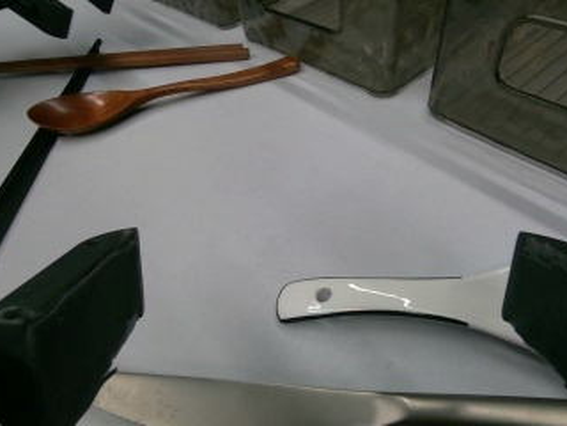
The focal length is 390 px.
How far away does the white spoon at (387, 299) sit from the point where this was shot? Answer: Roughly 13.8 cm.
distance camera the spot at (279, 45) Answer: It's about 27.9 cm away.
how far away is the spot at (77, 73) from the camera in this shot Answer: I'd say 31.6 cm.
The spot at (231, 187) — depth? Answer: Around 20.2 cm.
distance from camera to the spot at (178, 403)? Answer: Around 12.9 cm.
